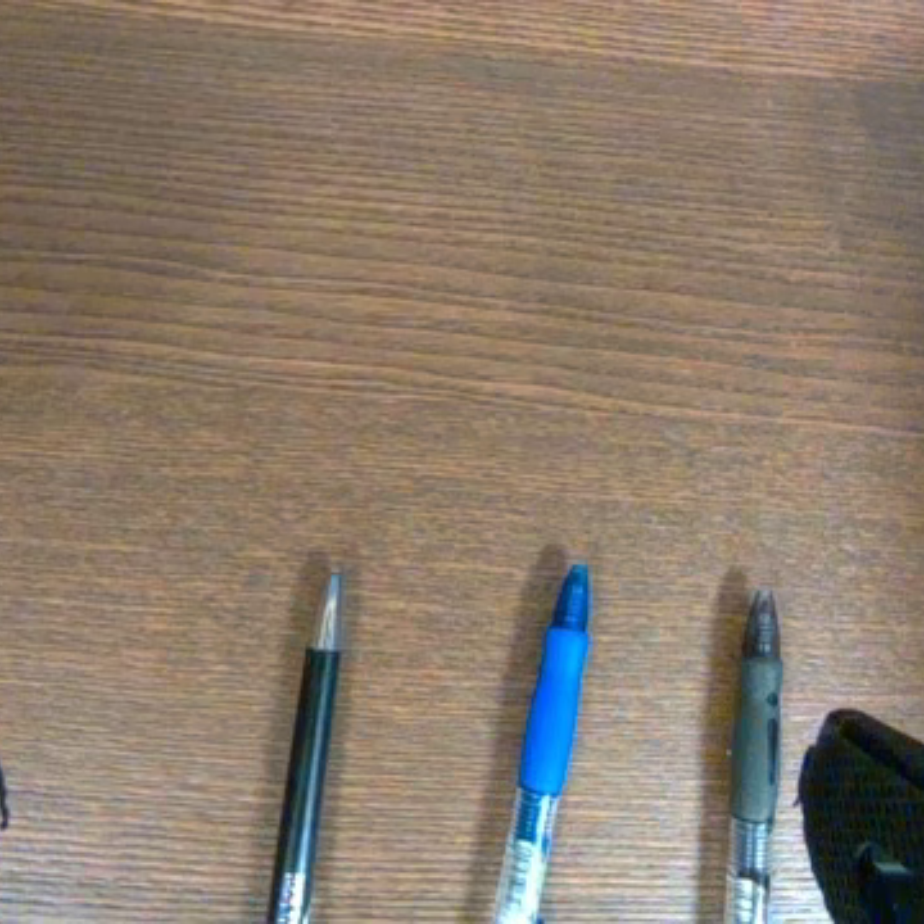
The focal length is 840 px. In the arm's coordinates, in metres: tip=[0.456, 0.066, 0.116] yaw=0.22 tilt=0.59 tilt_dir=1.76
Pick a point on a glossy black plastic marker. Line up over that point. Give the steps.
Glossy black plastic marker: pixel (314, 722)
Spot straight below the gripper: (399, 657)
Gap right in the image ≈ -0.021 m
Gap up in the image ≈ -0.017 m
Image right, in the arm's axes = (cos(yaw), sin(yaw)) = (cos(0.22), sin(0.22)) = (0.976, 0.218)
Image up, in the arm's axes = (-sin(yaw), cos(yaw)) = (-0.218, 0.976)
Move = gap right × image right + gap up × image up = -0.021 × (0.976, 0.218) + (-0.017) × (-0.218, 0.976) = (-0.017, -0.021) m
Goal = tip + move = (0.456, 0.066) + (-0.017, -0.021) = (0.439, 0.045) m
Length of the move = √((-0.017)² + (-0.021)²) = 0.027 m
Lined up before the move (within 0.02 m)? 0.027 ≥ 0.02, so no
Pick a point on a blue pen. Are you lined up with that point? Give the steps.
Blue pen: pixel (553, 714)
Spot straight below the gripper: (399, 657)
Gap right in the image ≈ 0.038 m
Gap up in the image ≈ -0.014 m
Image right, in the arm's axes = (cos(yaw), sin(yaw)) = (cos(0.22), sin(0.22)) = (0.976, 0.218)
Image up, in the arm's axes = (-sin(yaw), cos(yaw)) = (-0.218, 0.976)
Move = gap right × image right + gap up × image up = 0.038 × (0.976, 0.218) + (-0.014) × (-0.218, 0.976) = (0.040, -0.005) m
Goal = tip + move = (0.456, 0.066) + (0.040, -0.005) = (0.496, 0.061) m
Length of the move = √(0.040² + (-0.005)²) = 0.040 m
Lined up (within 0.02 m)? 0.040 ≥ 0.02, so no
